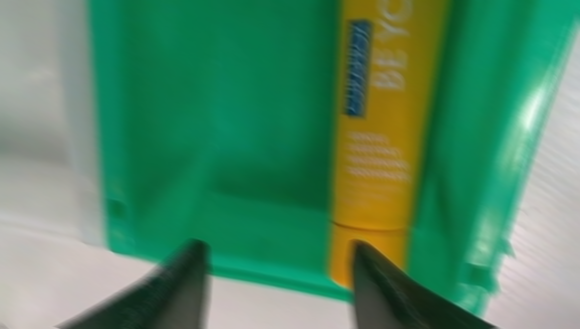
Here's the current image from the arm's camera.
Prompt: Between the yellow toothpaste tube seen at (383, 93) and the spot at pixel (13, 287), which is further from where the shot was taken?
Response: The spot at pixel (13, 287).

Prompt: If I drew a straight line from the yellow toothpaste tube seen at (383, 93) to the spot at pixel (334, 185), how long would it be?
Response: Approximately 1.5 in.

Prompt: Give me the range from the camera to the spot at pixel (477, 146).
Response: Approximately 5.4 in.

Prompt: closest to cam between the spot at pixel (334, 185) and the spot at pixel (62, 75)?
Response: The spot at pixel (334, 185).

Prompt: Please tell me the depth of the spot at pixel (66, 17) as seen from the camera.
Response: Approximately 8.4 in.

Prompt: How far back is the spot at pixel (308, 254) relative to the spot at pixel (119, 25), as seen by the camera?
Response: Approximately 2.5 in.

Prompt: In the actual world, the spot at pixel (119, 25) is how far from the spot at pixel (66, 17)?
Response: Approximately 3.9 in.

